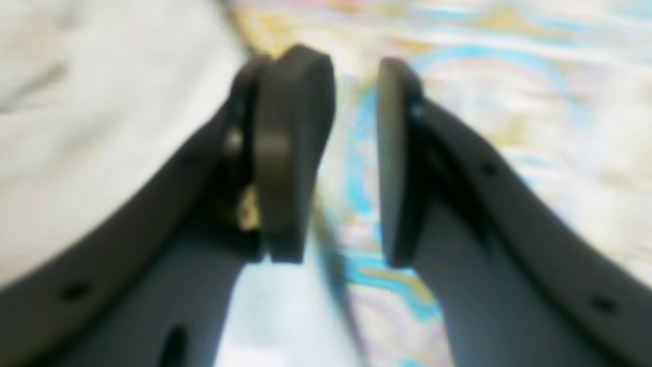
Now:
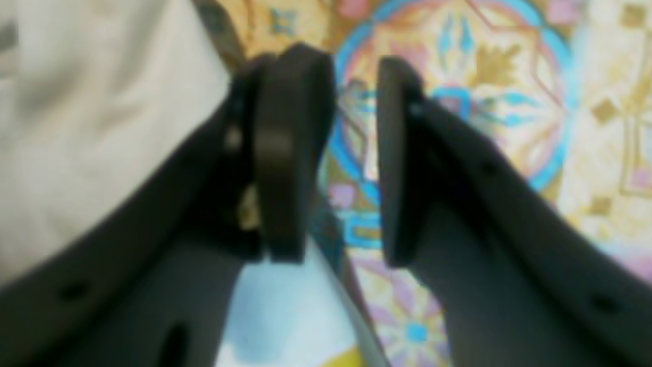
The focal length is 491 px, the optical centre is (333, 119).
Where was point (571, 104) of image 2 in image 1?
[584, 169]
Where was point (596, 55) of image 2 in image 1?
[616, 127]
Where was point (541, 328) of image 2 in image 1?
on the gripper
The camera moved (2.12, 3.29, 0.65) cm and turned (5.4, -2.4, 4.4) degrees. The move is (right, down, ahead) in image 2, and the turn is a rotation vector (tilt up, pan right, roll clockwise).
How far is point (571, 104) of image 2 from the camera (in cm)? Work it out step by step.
Same point in image 1: (584, 169)
Lens distortion: small
Without the rotation = (584, 169) rotated by (-5.4, 2.4, -4.4) degrees = (619, 197)
Shift in y = 197 - 104 = 93 px
Pixels from centre = 197 - 119 = 78 px
Depth = (focal length * move down - pixels from centre * move ahead) / shift = (491 * 3.29 - 78 * 0.65) / 93 = (1615.39 - 50.7) / 93 = 1564.69 / 93 = 16.8 cm
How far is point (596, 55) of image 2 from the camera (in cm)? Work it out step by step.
Same point in image 1: (616, 127)
Lens distortion: small
Without the rotation = (616, 127) rotated by (-5.4, 2.4, -4.4) degrees = (647, 151)
Shift in y = 151 - 55 = 96 px
Pixels from centre = 151 - 119 = 32 px
Depth = (focal length * move down - pixels from centre * move ahead) / shift = (491 * 3.29 - 32 * 0.65) / 96 = (1615.39 - 20.8) / 96 = 1594.59 / 96 = 16.6 cm
